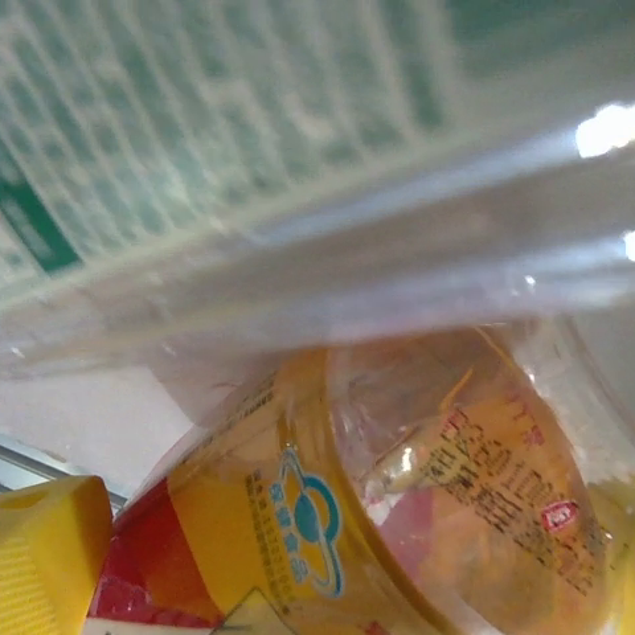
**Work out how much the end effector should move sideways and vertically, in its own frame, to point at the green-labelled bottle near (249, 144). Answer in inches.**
It's 0.7 in left and 2.3 in up.

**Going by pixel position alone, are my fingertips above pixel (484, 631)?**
Yes.

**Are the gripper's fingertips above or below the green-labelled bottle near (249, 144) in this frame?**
In the frame, the gripper's fingertips are below the green-labelled bottle near (249, 144).

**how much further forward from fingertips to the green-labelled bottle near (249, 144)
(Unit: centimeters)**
2.8 cm.

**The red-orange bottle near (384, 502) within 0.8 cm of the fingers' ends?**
No

